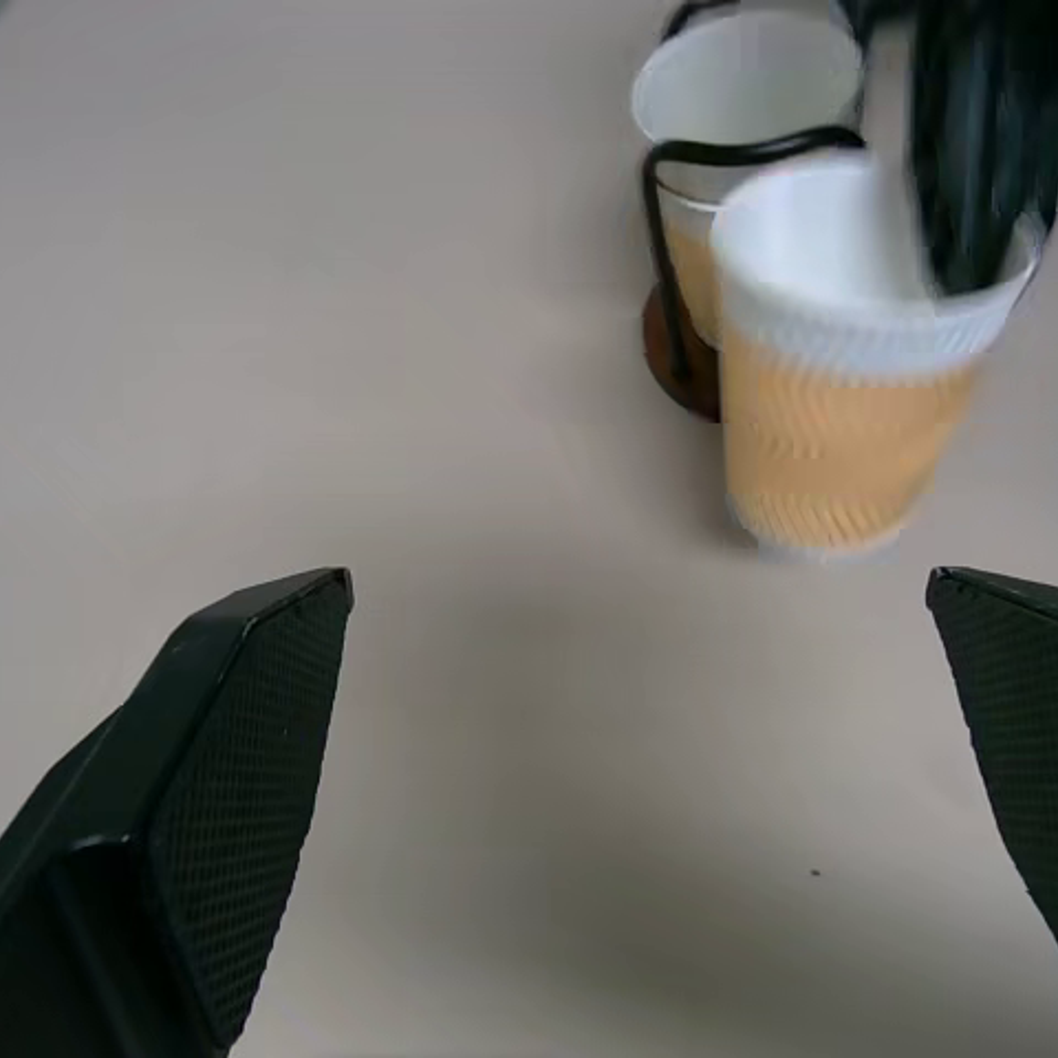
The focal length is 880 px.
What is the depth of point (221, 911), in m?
0.07
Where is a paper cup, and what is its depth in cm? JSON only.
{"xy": [847, 364], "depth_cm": 19.8}
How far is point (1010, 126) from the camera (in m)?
0.18
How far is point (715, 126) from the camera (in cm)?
29.0
